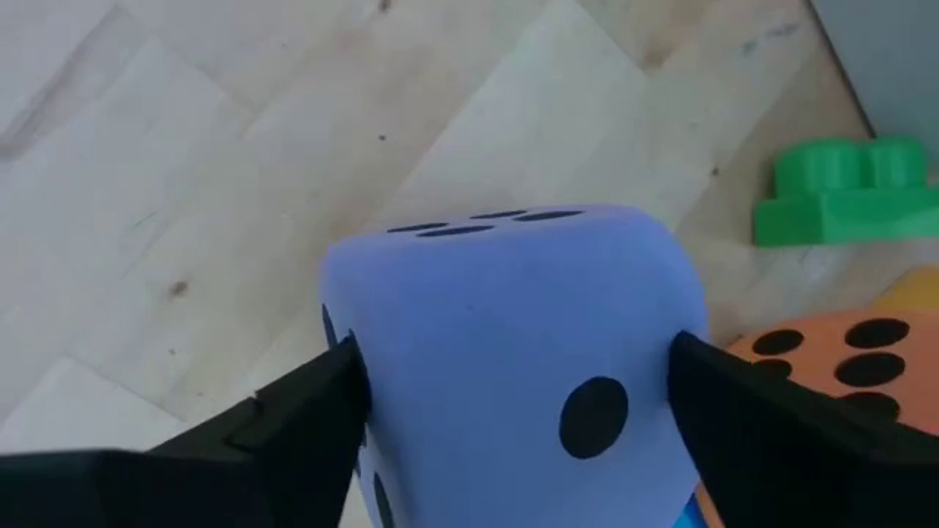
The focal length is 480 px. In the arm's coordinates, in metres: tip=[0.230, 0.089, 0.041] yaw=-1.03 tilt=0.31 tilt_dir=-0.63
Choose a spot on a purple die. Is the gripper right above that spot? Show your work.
Purple die: pixel (512, 352)
Going straight down, the gripper lands at: (517, 351)
Offset right in the image: about -0.009 m
Offset up in the image: about 0.010 m
Image right, in the arm's axes = (cos(yaw), sin(yaw)) = (cos(-1.03), sin(-1.03)) = (0.515, -0.857)
Image up, in the arm's axes = (-sin(yaw), cos(yaw)) = (0.857, 0.515)
Move = offset right * image right + offset up * image up = -0.009 * (0.515, -0.857) + 0.010 * (0.857, 0.515) = (0.004, 0.013) m
Goal = tip + move = (0.230, 0.089) + (0.004, 0.013) = (0.234, 0.102) m
Length of the move = sqrt(0.004^2 + 0.013^2) = 0.014 m
Lined up (within 0.02 m)? 0.014 < 0.02, so yes
